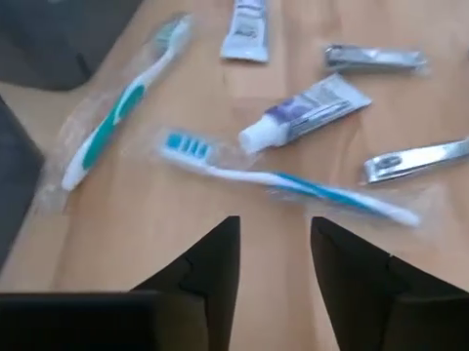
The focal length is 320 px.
Does the teal-and-white toothbrush at pixel (x=118, y=105) fall inside the right half of the frame?
no

An arrow in the image starts at the teal-and-white toothbrush at pixel (x=118, y=105) and ends at the blue-and-white toothbrush at pixel (x=284, y=181). Ignoring vertical movement, which way does it point, left or right?
right

Which way, right or left, should you tell someone standing behind the camera and facing the same way to turn so the small soft white tube at pixel (x=305, y=112) is straight ahead?
right

